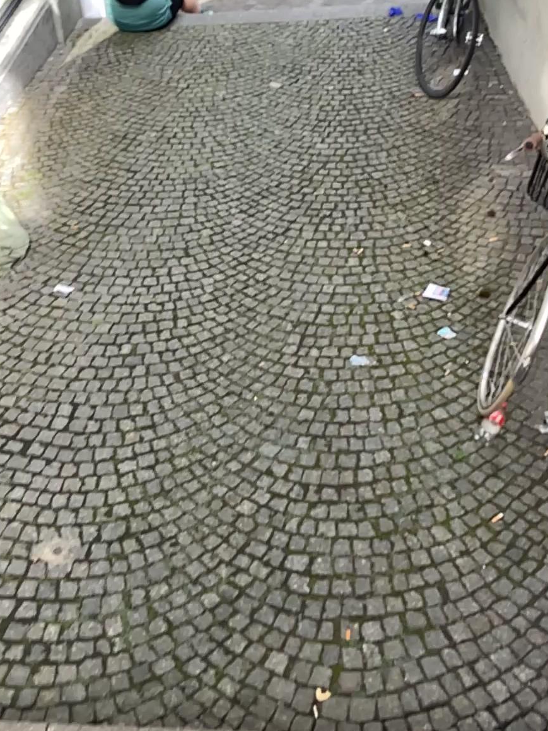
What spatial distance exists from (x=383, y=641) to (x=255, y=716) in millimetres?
414

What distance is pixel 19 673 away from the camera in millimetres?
2807

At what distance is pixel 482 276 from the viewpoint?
4.18 m

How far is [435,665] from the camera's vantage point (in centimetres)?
275

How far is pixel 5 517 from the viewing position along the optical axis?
3.25 m

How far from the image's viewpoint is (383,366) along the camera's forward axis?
376 cm

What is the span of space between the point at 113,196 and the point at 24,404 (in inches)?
59.8

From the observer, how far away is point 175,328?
401 cm

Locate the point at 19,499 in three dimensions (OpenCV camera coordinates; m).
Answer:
(-0.82, 0.43, 3.31)

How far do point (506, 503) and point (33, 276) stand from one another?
2252 millimetres

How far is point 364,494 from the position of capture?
10.7 ft

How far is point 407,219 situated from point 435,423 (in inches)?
55.0

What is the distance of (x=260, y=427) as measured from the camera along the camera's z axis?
3.54 m

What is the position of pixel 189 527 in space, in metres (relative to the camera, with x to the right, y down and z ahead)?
(-0.26, 0.50, 3.20)

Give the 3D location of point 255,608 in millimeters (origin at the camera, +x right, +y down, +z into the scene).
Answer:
(-51, 684, 2939)

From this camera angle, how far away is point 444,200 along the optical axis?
15.4ft
